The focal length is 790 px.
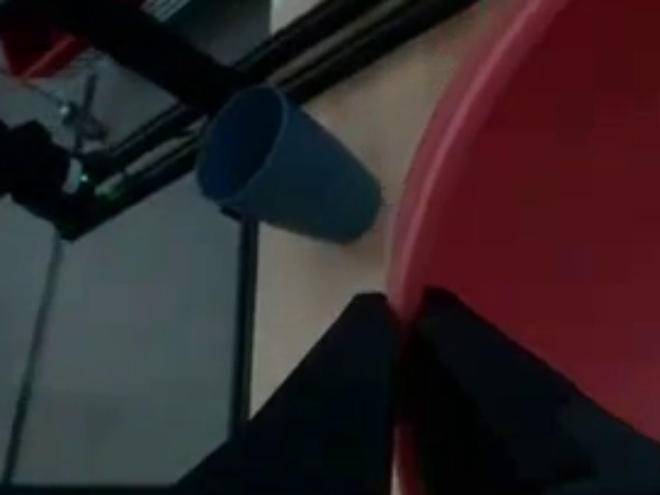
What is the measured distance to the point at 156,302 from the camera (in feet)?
6.89

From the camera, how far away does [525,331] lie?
0.13m

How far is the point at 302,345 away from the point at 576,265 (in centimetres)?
38.6

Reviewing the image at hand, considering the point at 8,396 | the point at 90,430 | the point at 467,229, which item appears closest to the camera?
the point at 467,229

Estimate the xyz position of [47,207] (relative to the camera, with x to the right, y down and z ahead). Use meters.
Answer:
(-0.267, -0.038, 0.744)

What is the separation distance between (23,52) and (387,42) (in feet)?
6.89

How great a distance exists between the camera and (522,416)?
0.230 feet

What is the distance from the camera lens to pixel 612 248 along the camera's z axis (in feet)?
0.45

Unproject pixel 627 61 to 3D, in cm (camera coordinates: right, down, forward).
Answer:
(4.7, -3.0, 12.4)

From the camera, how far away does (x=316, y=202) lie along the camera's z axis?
468 millimetres

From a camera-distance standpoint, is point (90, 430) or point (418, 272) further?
point (90, 430)

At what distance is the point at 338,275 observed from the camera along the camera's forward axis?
0.51 meters

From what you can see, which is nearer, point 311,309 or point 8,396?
point 311,309

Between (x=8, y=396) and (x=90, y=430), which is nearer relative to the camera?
(x=90, y=430)

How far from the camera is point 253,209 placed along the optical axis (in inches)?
17.91

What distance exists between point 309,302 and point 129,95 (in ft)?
7.04

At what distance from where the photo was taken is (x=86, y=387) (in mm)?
2168

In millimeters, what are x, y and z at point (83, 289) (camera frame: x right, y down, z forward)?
(-742, 125, 2394)

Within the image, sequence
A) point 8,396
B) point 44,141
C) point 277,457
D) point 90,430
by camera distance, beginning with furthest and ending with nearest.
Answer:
point 8,396, point 90,430, point 44,141, point 277,457

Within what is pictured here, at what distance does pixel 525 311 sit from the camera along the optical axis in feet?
0.43

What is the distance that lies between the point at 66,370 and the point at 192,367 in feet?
1.91

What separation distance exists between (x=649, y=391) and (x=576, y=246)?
31 millimetres

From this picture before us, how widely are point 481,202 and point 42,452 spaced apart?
7.529ft
